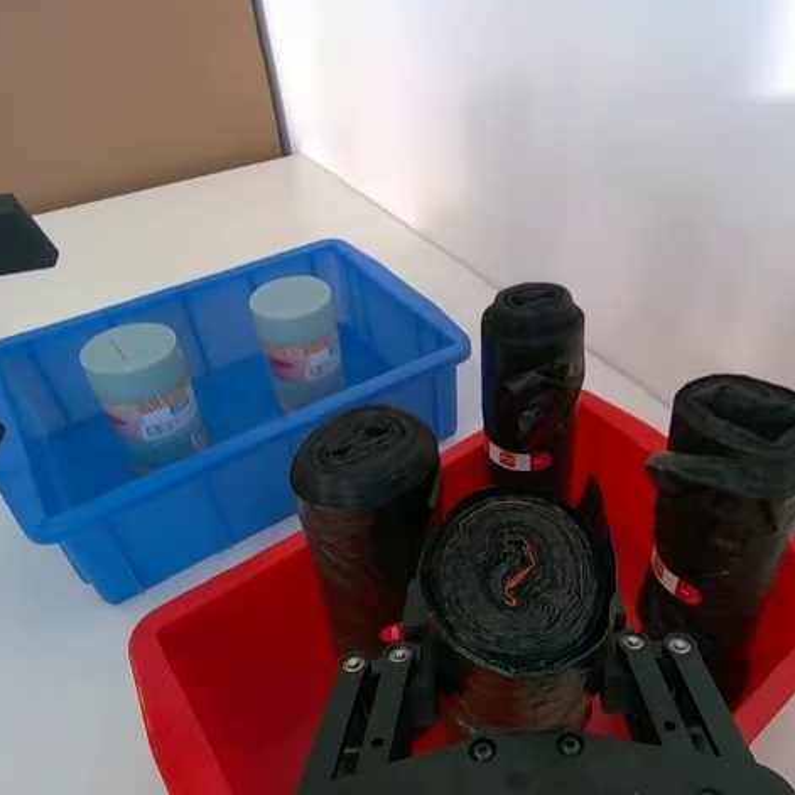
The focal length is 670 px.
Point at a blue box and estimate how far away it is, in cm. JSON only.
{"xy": [125, 529], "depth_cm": 31.8}
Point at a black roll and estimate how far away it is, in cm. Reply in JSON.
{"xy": [367, 481], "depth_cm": 18.6}
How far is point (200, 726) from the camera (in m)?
0.22
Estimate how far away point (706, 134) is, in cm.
35.6
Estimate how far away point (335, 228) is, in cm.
64.9
